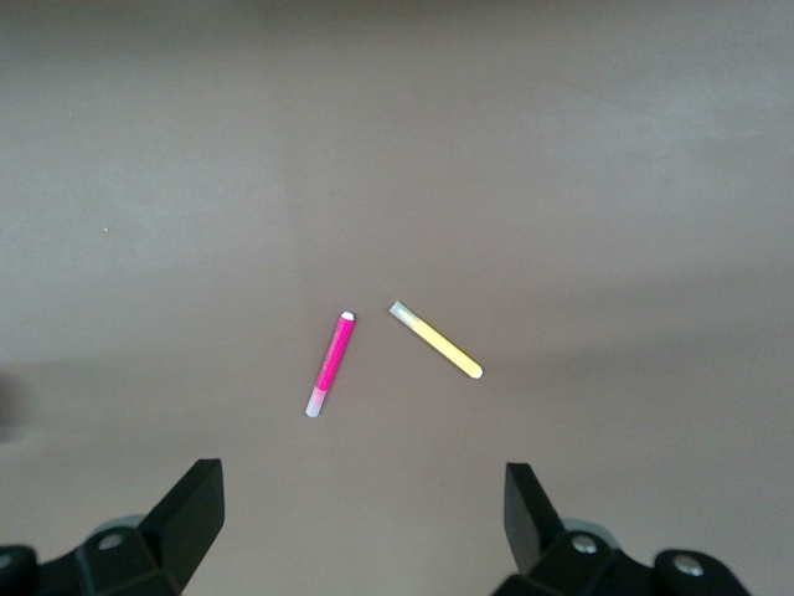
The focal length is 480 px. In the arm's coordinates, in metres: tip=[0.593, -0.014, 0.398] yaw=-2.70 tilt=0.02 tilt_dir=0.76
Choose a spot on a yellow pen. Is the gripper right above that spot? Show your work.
Yellow pen: pixel (410, 319)
Where the gripper would land: (395, 308)
Error right in the image ~ 0.016 m
Error up in the image ~ -0.013 m
Image right, in the arm's axes = (cos(yaw), sin(yaw)) = (cos(-2.70), sin(-2.70)) = (-0.904, -0.427)
Image up, in the arm's axes = (-sin(yaw), cos(yaw)) = (0.427, -0.904)
Move = error right * image right + error up * image up = 0.016 * (-0.904, -0.427) + (-0.013) * (0.427, -0.904) = (-0.020, 0.005) m
Target = tip + move = (0.593, -0.014) + (-0.020, 0.005) = (0.573, -0.009) m
Distance to move = sqrt((-0.020)**2 + 0.005**2) = 0.021 m
Lined up (within 0.02 m)? 0.021 >= 0.02, so no
